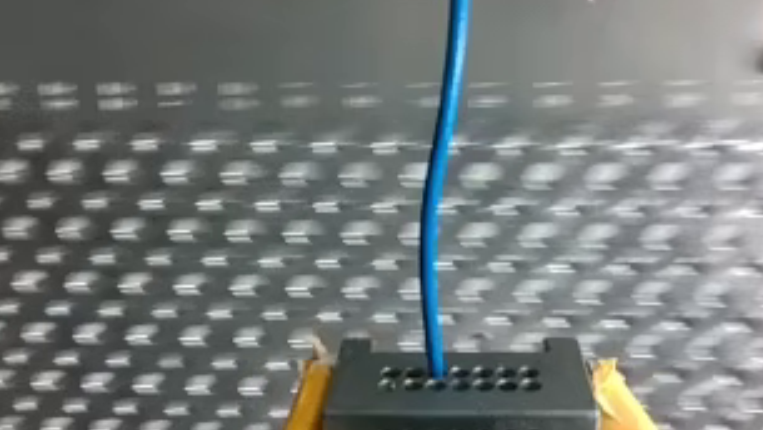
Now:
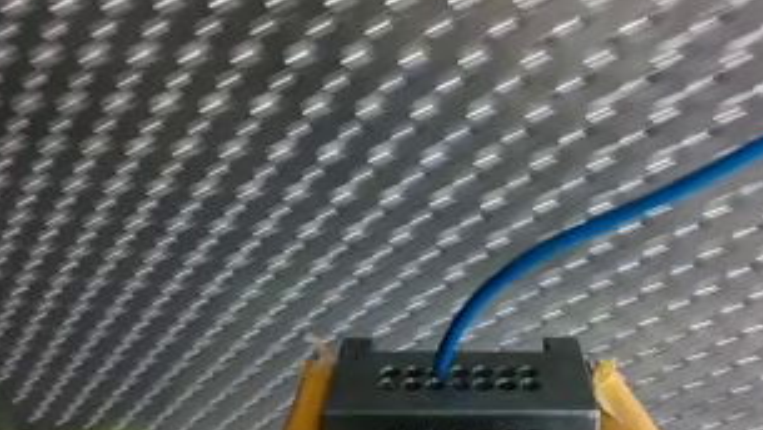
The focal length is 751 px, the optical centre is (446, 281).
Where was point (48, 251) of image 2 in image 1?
out of view
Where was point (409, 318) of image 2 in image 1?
out of view
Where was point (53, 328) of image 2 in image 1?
out of view
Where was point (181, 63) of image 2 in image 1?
out of view
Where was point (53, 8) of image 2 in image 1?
out of view
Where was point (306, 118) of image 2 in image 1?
out of view
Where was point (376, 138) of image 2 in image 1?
out of view
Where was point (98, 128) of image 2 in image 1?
out of view
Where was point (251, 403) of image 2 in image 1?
out of view
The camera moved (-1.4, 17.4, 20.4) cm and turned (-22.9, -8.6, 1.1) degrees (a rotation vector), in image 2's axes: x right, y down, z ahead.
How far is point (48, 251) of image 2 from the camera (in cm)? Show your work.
Match in image 1: out of view, so can't triangulate
Depth ≈ 35.6 cm
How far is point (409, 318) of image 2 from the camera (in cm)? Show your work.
Match in image 1: out of view, so can't triangulate
Depth ≈ 33.9 cm
